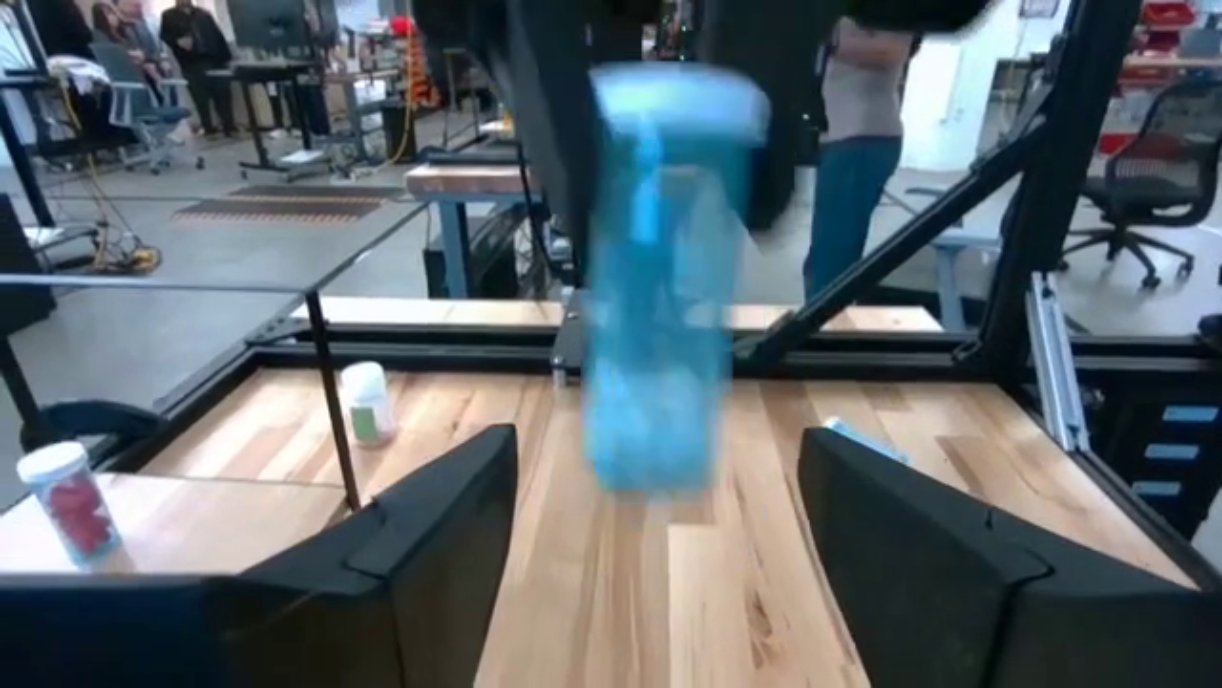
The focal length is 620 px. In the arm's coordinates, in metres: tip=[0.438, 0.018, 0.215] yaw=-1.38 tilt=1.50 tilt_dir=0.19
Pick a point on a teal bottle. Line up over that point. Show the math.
Teal bottle: at (661, 287)
Going straight down, the gripper lands at: (672, 456)
Offset right in the image ≈ -0.001 m
Offset up in the image ≈ 0.009 m
Image right, in the arm's axes = (cos(yaw), sin(yaw)) = (cos(-1.38), sin(-1.38)) = (0.190, -0.982)
Image up, in the arm's axes = (-sin(yaw), cos(yaw)) = (0.982, 0.190)
Move = offset right * image right + offset up * image up = -0.001 * (0.190, -0.982) + 0.009 * (0.982, 0.190) = (0.009, 0.003) m
New position = tip + move = (0.438, 0.018) + (0.009, 0.003) = (0.447, 0.021) m
Length of the move = sqrt(0.009^2 + 0.003^2) = 0.009 m
Lined up already (within 0.02 m)? 0.009 < 0.02, so yes
